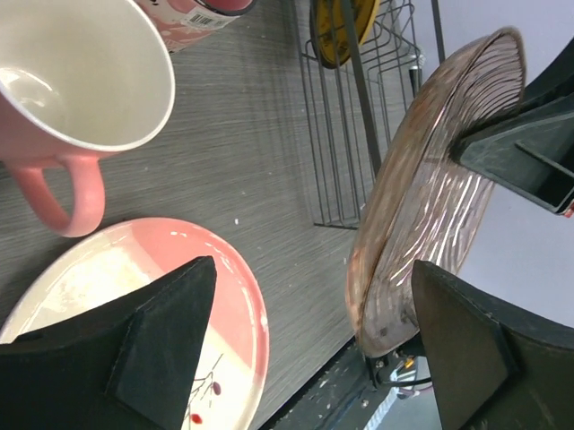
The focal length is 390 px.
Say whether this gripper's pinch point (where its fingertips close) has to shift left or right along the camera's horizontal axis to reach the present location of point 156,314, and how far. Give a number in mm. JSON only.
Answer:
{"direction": "left", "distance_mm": 41}

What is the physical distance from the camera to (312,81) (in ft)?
1.58

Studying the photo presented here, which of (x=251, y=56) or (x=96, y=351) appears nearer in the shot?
(x=96, y=351)

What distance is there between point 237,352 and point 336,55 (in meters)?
0.32

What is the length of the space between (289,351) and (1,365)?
372mm

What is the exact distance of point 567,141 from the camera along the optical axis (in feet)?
0.68

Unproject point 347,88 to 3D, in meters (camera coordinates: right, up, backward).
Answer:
(0.087, 0.181, -0.546)

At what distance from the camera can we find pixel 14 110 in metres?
0.15

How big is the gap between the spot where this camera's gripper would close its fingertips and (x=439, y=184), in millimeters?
87

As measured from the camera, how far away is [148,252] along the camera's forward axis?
0.29 meters

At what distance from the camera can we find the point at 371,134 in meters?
0.36

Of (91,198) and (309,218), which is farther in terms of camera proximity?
(309,218)

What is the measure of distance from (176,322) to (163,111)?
0.414 ft

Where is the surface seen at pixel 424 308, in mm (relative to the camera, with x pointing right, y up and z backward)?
(46, -31, -124)

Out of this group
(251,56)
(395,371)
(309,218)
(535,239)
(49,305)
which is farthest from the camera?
(535,239)

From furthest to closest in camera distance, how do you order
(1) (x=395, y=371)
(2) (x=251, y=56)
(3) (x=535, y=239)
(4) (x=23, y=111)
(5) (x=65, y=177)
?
1. (3) (x=535, y=239)
2. (1) (x=395, y=371)
3. (2) (x=251, y=56)
4. (5) (x=65, y=177)
5. (4) (x=23, y=111)

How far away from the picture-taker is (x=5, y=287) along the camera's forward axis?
0.758ft

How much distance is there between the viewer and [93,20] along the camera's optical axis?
0.19 metres

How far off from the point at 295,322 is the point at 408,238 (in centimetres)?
26.3

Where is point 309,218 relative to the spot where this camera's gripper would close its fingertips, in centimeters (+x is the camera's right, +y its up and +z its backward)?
(1.8, 1.5, -30.1)

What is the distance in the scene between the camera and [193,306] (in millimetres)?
125

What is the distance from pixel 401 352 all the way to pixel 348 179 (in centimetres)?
26.7

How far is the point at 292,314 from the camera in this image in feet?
1.35

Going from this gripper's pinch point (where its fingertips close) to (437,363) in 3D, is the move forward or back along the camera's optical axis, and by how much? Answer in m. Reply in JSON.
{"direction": "back", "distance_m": 0.038}

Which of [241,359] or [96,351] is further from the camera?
[241,359]

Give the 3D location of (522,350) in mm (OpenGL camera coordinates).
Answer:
(41, -24, -64)

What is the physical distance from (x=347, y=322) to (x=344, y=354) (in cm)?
3.9
